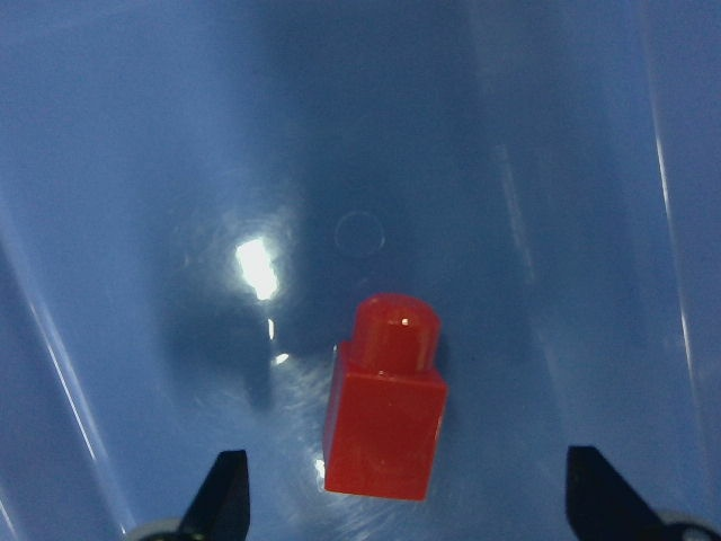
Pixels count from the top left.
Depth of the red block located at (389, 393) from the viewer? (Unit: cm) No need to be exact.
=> Approximately 15 cm
